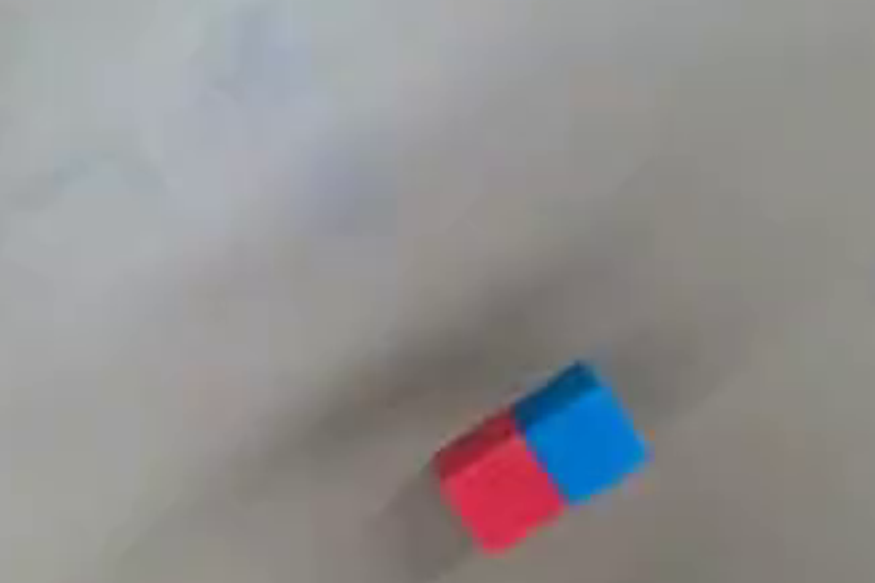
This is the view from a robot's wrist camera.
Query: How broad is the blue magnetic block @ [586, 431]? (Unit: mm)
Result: To fit around the blue magnetic block @ [586, 431], the fingers should spread 36 mm.
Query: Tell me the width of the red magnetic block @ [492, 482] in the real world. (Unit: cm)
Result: Side to side, the width of the red magnetic block @ [492, 482] is about 3.4 cm.
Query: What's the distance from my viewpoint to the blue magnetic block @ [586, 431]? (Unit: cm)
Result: The estimated depth of the blue magnetic block @ [586, 431] from the camera is 37.5 cm.
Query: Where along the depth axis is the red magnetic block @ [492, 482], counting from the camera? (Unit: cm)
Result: Along the camera's viewing axis, the red magnetic block @ [492, 482] is 37.4 cm out.
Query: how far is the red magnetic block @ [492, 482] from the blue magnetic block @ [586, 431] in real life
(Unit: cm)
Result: The blue magnetic block @ [586, 431] and the red magnetic block @ [492, 482] are 3.9 cm apart.
